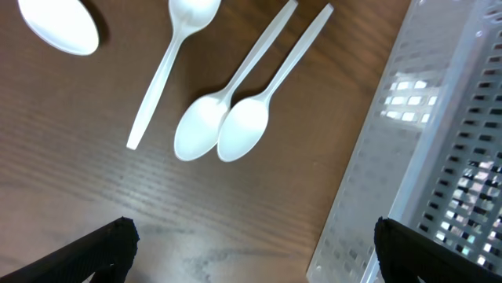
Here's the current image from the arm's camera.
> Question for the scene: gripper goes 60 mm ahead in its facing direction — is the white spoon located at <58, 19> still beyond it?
yes
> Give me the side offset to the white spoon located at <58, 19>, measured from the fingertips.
left 13.9 cm
